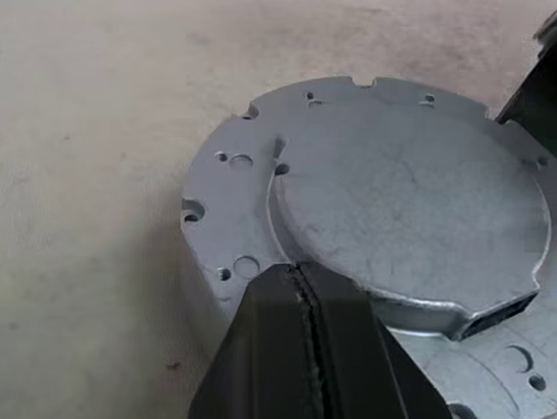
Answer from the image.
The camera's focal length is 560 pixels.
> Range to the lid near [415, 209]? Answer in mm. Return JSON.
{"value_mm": 121}
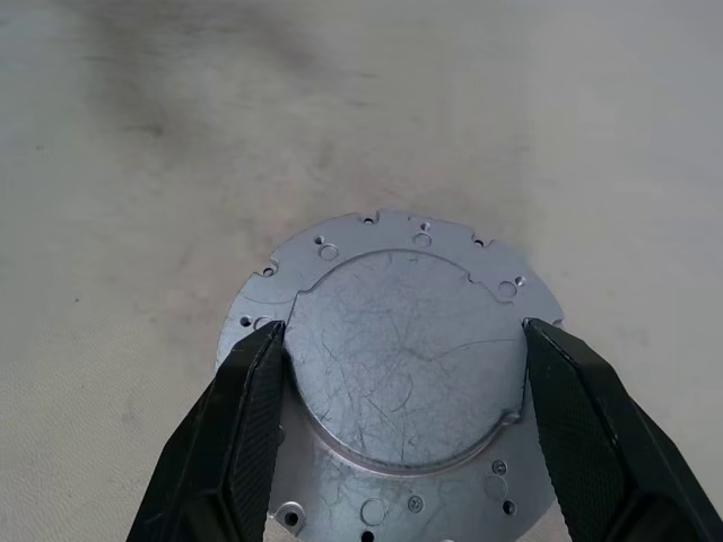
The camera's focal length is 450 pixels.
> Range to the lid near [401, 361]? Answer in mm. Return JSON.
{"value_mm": 100}
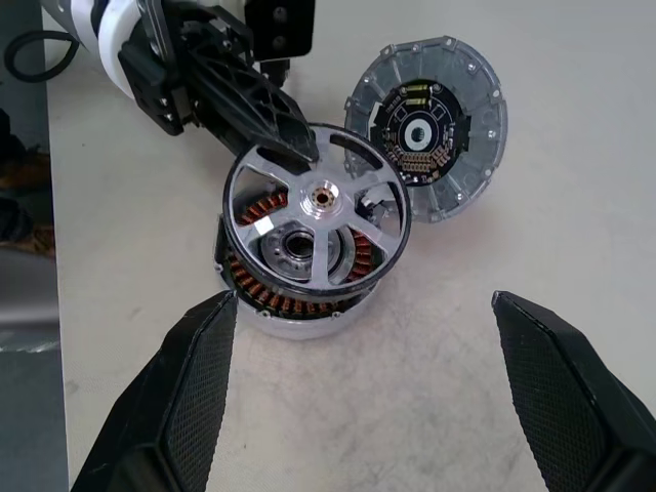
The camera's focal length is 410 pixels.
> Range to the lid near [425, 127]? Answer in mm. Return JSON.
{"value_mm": 198}
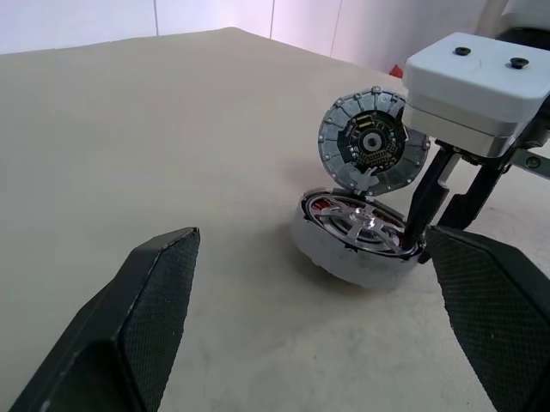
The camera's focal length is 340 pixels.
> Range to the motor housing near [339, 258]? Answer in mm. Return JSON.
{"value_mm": 211}
